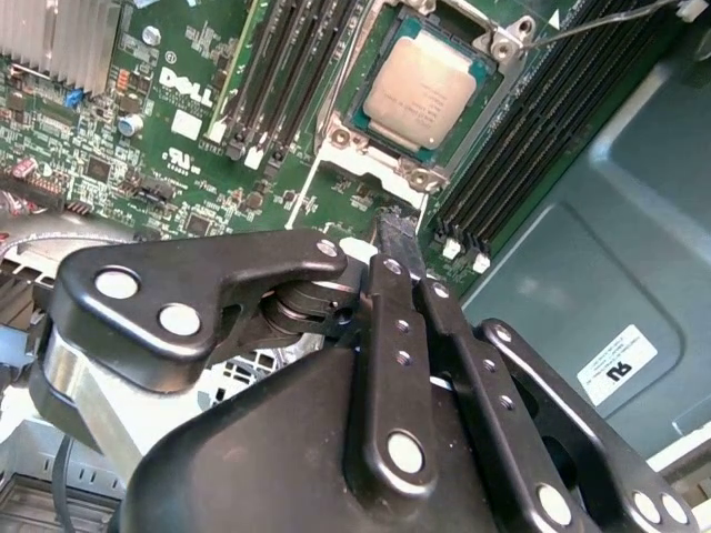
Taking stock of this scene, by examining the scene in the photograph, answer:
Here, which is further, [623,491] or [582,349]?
[582,349]

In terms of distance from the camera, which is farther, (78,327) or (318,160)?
(318,160)

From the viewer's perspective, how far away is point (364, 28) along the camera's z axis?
0.20 meters

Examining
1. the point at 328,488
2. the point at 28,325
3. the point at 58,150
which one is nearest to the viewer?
the point at 328,488

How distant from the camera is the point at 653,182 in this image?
0.18 meters

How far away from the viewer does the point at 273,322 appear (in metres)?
0.11

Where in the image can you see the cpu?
(428, 90)

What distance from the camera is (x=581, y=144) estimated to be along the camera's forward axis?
0.23 meters

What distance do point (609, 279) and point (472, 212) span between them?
0.08 m

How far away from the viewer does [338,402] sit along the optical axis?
0.242 feet

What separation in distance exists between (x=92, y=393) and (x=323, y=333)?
0.06 meters

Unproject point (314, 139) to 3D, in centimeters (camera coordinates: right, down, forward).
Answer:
(-2.0, -6.4, 22.4)

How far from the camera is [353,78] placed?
208 mm

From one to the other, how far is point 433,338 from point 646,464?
0.169ft

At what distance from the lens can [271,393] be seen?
69 millimetres

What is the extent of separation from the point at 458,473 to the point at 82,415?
6.3 centimetres

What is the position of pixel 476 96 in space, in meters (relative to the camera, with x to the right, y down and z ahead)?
(0.058, -0.081, 0.210)

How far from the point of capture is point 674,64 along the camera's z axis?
0.20 m

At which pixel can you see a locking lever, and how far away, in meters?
(620,17), 0.150 meters
